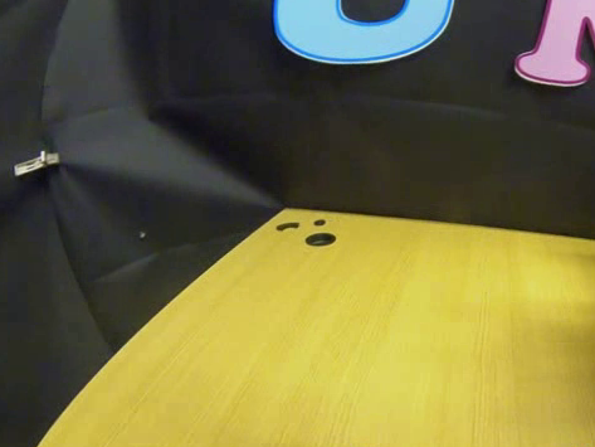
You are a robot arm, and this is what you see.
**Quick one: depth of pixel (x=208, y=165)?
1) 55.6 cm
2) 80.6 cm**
2

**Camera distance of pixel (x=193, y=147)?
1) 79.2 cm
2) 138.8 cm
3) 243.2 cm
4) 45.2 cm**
1

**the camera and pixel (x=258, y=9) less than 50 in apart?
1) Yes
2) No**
1

